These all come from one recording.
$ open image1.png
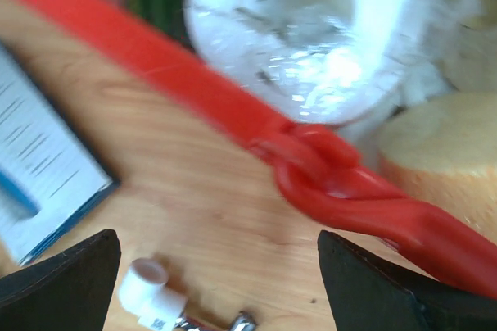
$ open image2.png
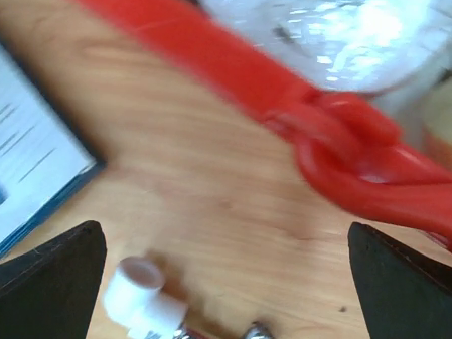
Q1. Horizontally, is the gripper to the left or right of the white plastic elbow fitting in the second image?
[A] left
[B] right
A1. [B] right

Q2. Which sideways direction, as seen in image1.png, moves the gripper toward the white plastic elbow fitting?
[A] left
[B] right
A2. [A] left

